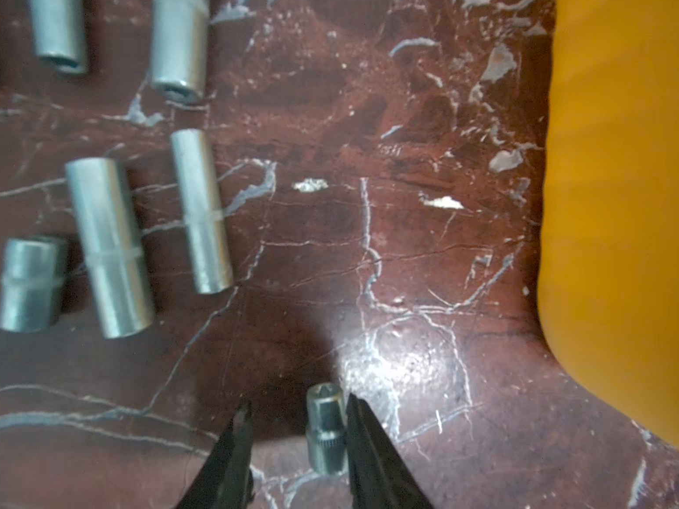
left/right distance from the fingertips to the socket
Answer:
0.7 cm to the right
